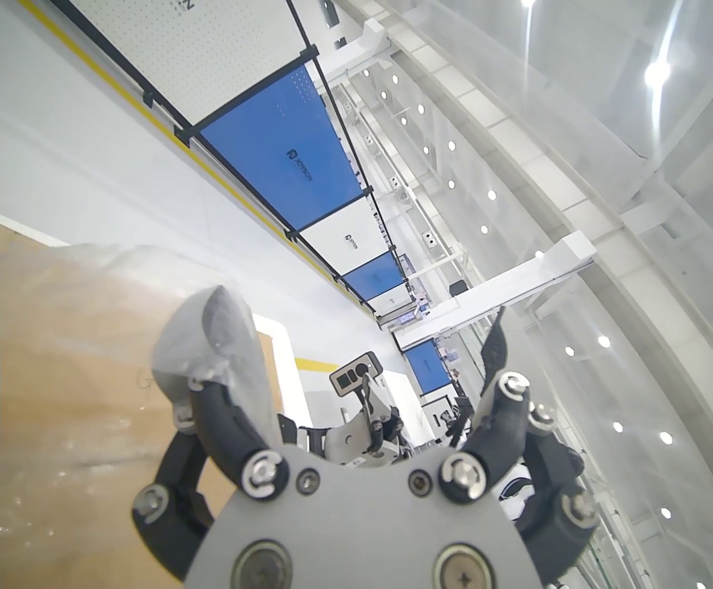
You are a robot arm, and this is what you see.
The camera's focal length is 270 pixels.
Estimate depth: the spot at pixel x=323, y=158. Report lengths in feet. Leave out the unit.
8.1
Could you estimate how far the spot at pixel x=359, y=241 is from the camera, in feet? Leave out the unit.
12.1
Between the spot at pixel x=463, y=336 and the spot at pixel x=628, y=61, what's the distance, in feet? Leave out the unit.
17.2
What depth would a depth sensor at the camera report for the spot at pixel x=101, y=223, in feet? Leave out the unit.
3.3
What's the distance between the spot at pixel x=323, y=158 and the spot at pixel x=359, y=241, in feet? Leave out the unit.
4.5
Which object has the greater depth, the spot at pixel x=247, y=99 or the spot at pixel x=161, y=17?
spot at pixel x=247, y=99
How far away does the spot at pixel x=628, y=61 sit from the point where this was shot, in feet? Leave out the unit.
7.8
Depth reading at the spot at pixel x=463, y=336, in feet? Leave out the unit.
20.6
